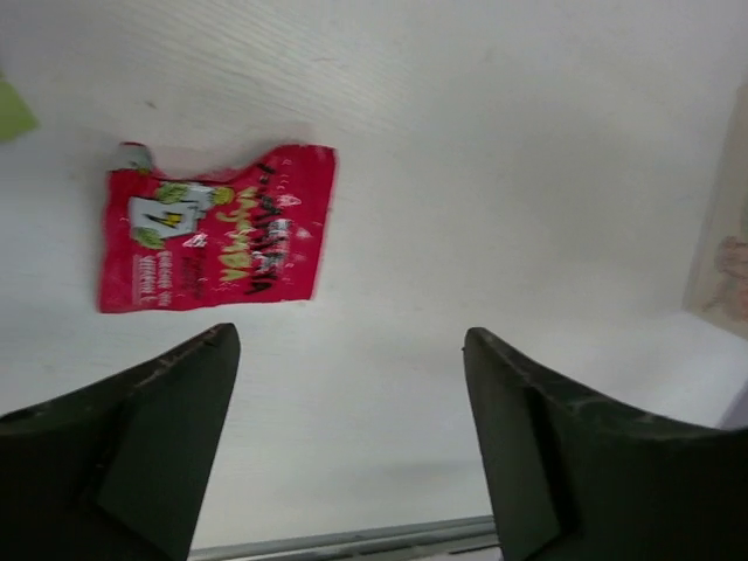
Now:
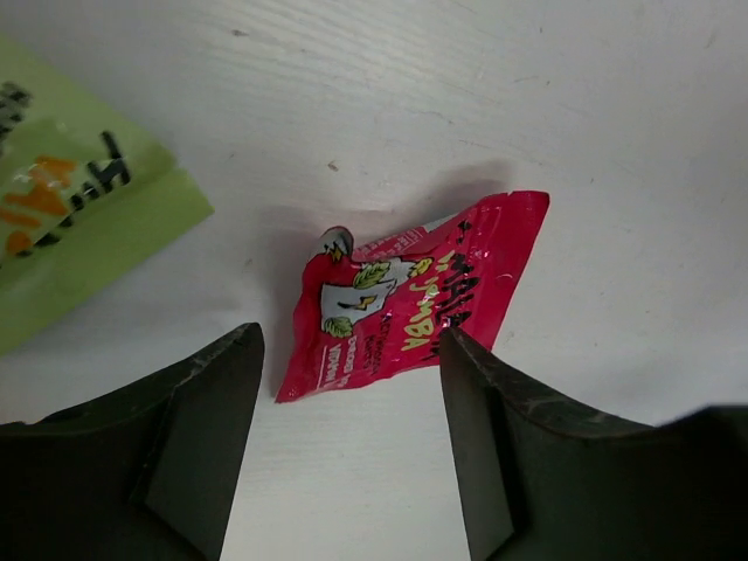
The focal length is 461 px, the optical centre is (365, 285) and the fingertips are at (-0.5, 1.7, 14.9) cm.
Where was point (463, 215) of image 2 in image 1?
[265, 160]
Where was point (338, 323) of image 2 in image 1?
[146, 233]
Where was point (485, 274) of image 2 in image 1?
[298, 220]
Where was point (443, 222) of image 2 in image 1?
[249, 165]
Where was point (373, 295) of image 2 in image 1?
[178, 212]
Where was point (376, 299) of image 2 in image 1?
[184, 219]
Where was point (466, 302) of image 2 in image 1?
[280, 243]
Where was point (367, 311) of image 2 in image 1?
[177, 230]
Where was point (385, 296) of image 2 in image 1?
[193, 218]
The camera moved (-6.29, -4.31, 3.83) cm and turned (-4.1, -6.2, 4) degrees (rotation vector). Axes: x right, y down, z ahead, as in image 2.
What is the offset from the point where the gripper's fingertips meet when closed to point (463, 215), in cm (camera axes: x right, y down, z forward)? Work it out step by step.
Same point in image 1: (265, 160)
Lens distortion: small
Corrected for the turn = (265, 160) rotated by (4.1, 6.2, -4) degrees = (305, 132)
Shift in x = 305 − 463 = -158 px
Pixels from centre = 305 − 365 = -60 px
Depth = (focal length × move right − pixels from centre × move ahead) ÷ shift = (461 × (-6.29) − (-60) × 3.83) ÷ (-158) = (-2899.69 − (-229.8)) ÷ (-158) = -2669.89 ÷ (-158) = 16.9 cm
Right of the camera = (x − centre x) × depth ÷ focal length = (463 − 365) × 16.9 ÷ 461 = 3.6 cm
Down from the camera = (y − centre y) × depth ÷ focal length = (215 − 285) × 16.9 ÷ 461 = -2.6 cm
From the fingertips = (right, down, depth) − fingertips = (3.6, -2.6, 16.9) − (-0.5, 1.7, 14.9) = (4.1, -4.3, 2.0) cm
Between the fingers? no
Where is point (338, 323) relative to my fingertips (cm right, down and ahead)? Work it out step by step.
Same point in image 1: (146, 233)
Lens distortion: small
Corrected for the turn = (146, 233) rotated by (4.1, 6.2, -4) degrees = (199, 216)
Shift in x = 199 − 338 = -139 px
Pixels from centre = 199 − 365 = -166 px
Depth = (focal length × move right − pixels from centre × move ahead) ÷ shift = (461 × (-6.29) − (-166) × 3.83) ÷ (-139) = (-2899.69 − (-635.78)) ÷ (-139) = -2263.91 ÷ (-139) = 16.3 cm
Right of the camera = (x − centre x) × depth ÷ focal length = (338 − 365) × 16.3 ÷ 461 = -1.0 cm
Down from the camera = (y − centre y) × depth ÷ focal length = (323 − 285) × 16.3 ÷ 461 = 1.3 cm
From the fingertips = (right, down, depth) − fingertips = (-1.0, 1.3, 16.3) − (-0.5, 1.7, 14.9) = (-0.5, -0.4, 1.4) cm
Between the fingers? maybe
